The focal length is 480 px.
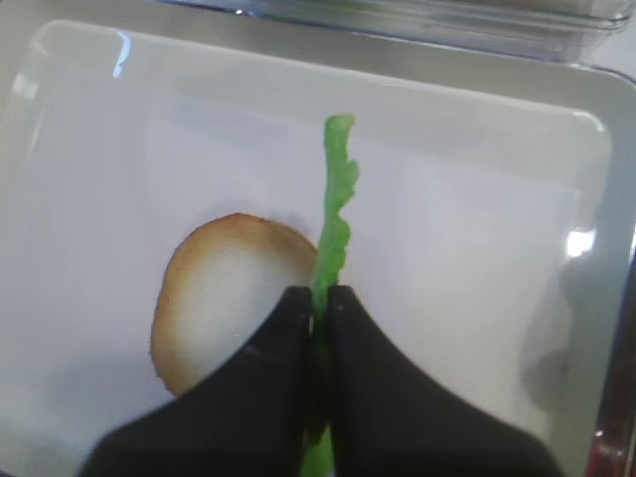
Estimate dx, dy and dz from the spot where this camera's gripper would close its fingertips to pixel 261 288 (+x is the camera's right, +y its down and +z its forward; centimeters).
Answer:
(-2.8, 0.7, 11.4)

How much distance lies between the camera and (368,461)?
52mm

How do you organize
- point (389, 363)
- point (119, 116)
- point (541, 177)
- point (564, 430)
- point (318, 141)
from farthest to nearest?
point (119, 116), point (318, 141), point (541, 177), point (564, 430), point (389, 363)

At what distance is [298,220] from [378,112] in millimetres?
72

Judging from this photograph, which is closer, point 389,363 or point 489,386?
point 389,363

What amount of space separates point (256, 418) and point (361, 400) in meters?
0.016

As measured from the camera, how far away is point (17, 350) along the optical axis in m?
0.275

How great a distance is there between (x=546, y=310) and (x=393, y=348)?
171 mm

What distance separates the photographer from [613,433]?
0.201 meters

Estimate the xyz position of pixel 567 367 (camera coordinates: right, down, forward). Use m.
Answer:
(0.113, 0.065, 0.223)

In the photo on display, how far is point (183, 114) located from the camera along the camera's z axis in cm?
28.4

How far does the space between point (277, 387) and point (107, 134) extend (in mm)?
260

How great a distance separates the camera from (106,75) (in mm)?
298

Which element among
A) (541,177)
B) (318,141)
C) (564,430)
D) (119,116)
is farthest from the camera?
(119,116)

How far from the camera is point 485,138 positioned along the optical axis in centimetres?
24.9

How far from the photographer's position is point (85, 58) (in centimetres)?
30.3

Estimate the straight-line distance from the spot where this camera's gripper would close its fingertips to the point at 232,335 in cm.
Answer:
12.4

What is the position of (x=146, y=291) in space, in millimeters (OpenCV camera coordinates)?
(-95, 37, 267)

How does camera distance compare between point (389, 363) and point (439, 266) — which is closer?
point (389, 363)

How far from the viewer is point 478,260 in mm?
239

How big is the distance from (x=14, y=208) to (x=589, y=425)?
32.4 cm

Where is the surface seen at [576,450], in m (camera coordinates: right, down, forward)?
(0.111, 0.098, 0.211)

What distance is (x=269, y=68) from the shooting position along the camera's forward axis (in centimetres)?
27.9

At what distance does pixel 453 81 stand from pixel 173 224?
6.68 inches

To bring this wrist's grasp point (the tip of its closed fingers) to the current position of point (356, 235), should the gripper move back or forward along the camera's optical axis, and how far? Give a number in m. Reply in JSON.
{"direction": "forward", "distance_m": 0.130}

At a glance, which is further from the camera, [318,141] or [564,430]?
[318,141]

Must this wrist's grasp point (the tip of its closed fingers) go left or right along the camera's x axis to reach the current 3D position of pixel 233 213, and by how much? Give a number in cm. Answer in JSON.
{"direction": "left", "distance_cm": 4.8}
